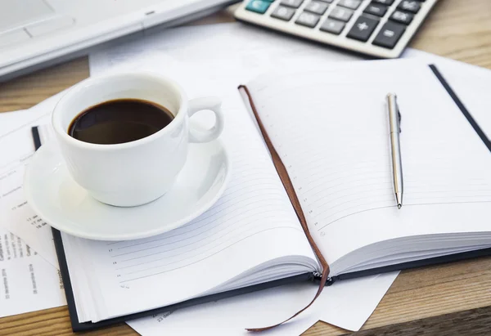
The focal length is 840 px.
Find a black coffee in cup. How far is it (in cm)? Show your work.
Pixel: (119, 122)
Edges: (68, 128), (172, 114)
Size in the image = √((172 − 68)² + (128 − 114)²) = 105 px
Real size ≈ 7.3 cm
Depth = focal length × real size ÷ size in the image = 840 × 7.3 ÷ 105 = 58.4 cm
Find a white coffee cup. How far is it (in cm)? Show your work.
Pixel: (137, 156)
Edges: (65, 159), (220, 112)
Size in the image = √((220 − 65)² + (159 − 112)²) = 162 px
Real size ≈ 11.1 cm
Depth = focal length × real size ÷ size in the image = 840 × 11.1 ÷ 162 = 57.6 cm
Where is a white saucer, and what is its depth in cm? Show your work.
Pixel: (123, 221)
Edges: (29, 203), (223, 190)
Size in the image = √((223 − 29)² + (203 − 190)²) = 194 px
Real size ≈ 13.8 cm
Depth = focal length × real size ÷ size in the image = 840 × 13.8 ÷ 194 = 59.8 cm
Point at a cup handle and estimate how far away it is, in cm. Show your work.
Pixel: (218, 118)
Edges: (204, 141), (208, 96)
Size in the image = √((208 − 204)² + (141 − 96)²) = 45 px
Real size ≈ 3.2 cm
Depth = focal length × real size ÷ size in the image = 840 × 3.2 ÷ 45 = 59.7 cm
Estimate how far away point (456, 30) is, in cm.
82.8
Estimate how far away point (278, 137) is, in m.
0.666
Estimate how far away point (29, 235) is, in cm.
59.8
